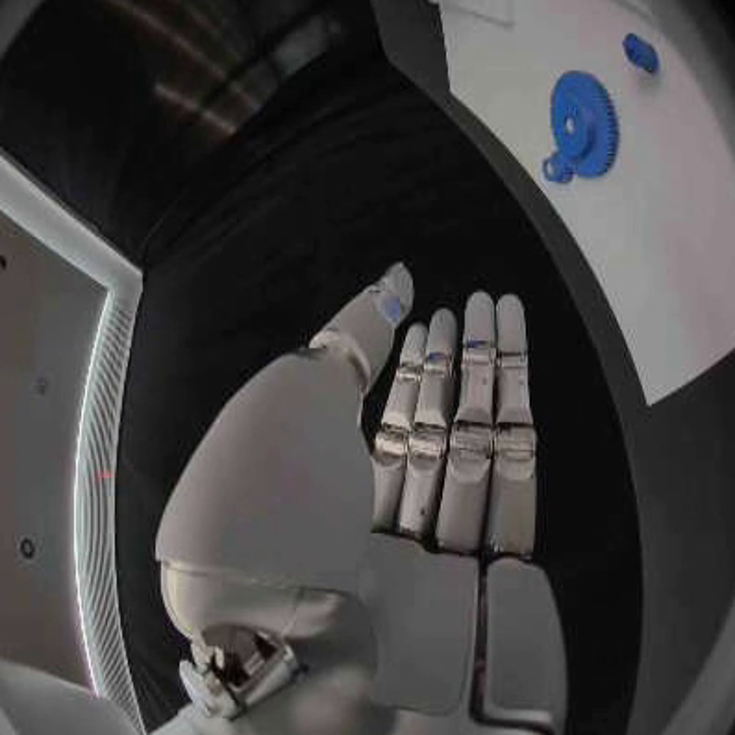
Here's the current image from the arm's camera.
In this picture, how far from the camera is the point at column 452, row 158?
Estimated at 0.72 m.

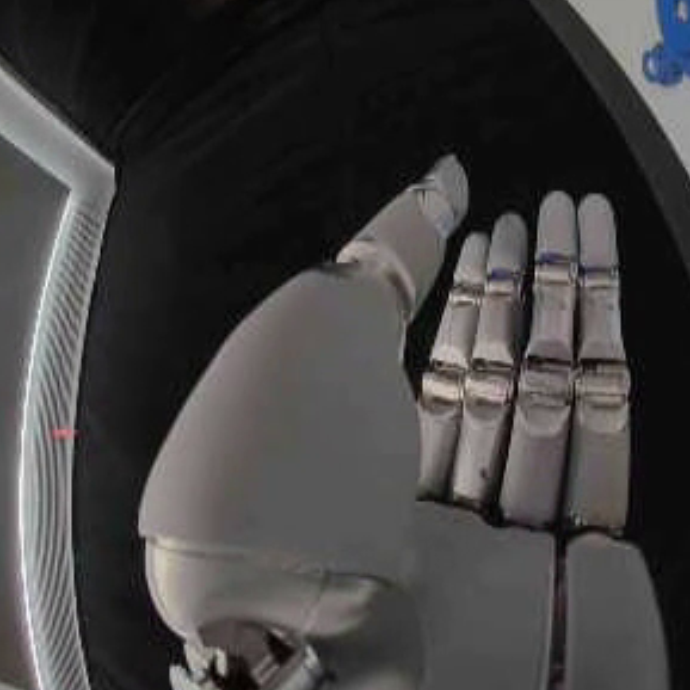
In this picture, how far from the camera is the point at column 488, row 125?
Estimated at 0.58 m.

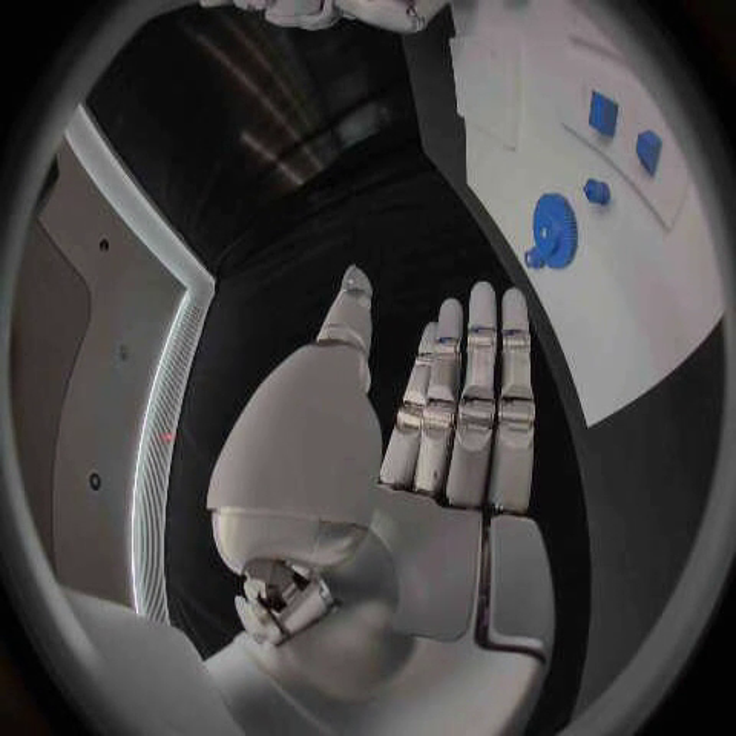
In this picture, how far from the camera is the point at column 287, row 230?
Estimated at 1.20 m.

